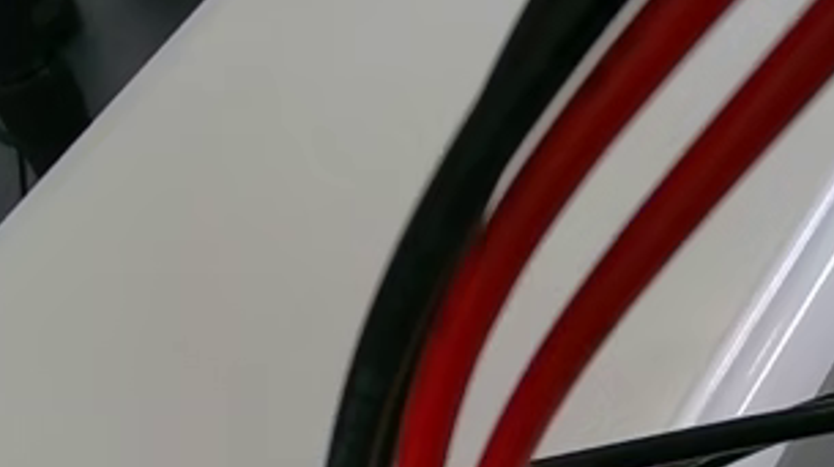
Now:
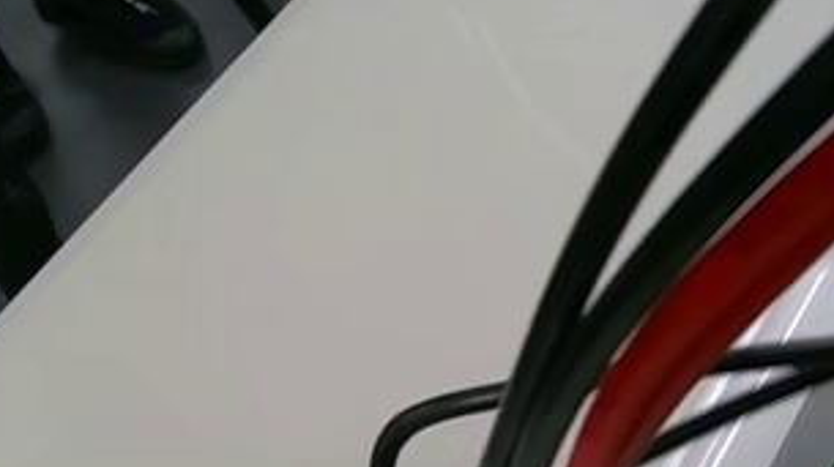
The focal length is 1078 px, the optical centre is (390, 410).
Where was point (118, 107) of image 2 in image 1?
out of view
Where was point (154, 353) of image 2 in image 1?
[194, 229]
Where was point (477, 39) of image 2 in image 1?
out of view
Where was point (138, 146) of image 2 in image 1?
[170, 33]
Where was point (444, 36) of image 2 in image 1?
out of view
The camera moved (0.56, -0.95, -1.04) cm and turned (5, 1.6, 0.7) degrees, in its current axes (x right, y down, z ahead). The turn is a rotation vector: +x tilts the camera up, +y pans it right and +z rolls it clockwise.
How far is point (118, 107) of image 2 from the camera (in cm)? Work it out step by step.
In image 1: out of view, so can't triangulate
Depth by eye ≈ 134.9 cm
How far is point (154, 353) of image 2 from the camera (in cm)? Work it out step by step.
In image 1: (194, 229)
Lens distortion: small
Without the rotation = (194, 229) rotated by (-5, -1.6, -0.7) degrees = (163, 326)
Shift in y = 326 − 353 = -27 px
Pixels from centre = 326 − 410 = -84 px
Depth = (focal length × move down − pixels from centre × move ahead) / shift = (1078 × (-0.95) − (-84) × (-1.04)) / (-27) = (-1024.1 − 87.36) / (-27) = -1111.46 / (-27) = 41.2 cm
